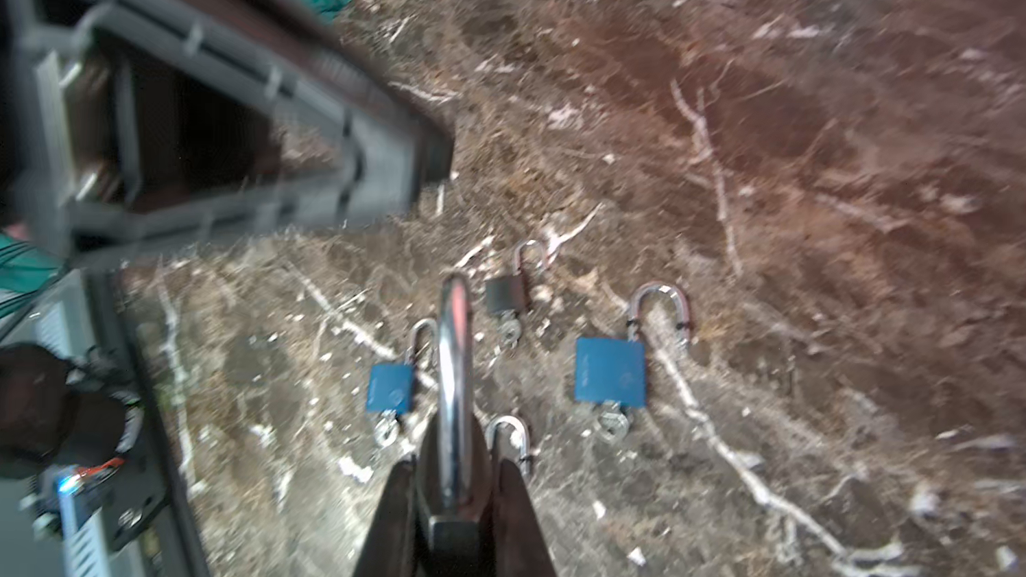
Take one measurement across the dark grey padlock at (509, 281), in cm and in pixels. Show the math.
Physical span ≈ 6.9 cm
Edges: (498, 329), (519, 243)
Apparent span = √((519 - 498)² + (329 - 243)²) = 89 px
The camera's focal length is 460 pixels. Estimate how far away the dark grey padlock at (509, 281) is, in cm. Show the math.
Depth = focal length × physical span / apparent span = 460 × 6.9 / 89 = 35.7 cm
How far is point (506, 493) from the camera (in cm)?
7.8
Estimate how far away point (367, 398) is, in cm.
36.3
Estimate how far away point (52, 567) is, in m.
0.431
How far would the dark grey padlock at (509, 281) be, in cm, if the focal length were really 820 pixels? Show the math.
Depth = focal length × physical span / apparent span = 820 × 6.9 / 89 = 63.6 cm
